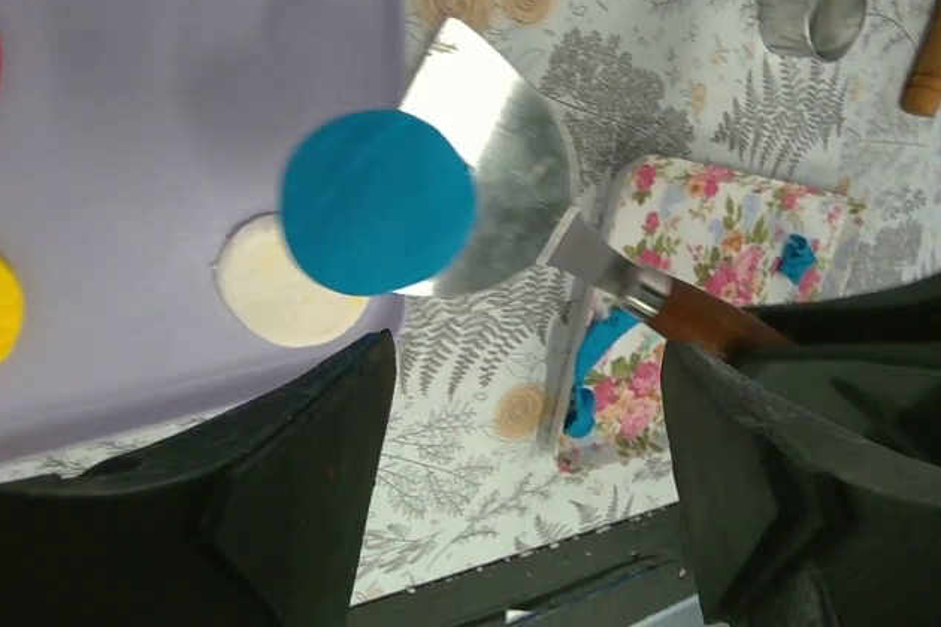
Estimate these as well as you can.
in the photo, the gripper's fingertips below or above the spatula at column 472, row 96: below
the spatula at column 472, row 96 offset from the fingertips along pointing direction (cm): 8
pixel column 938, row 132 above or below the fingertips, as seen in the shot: above
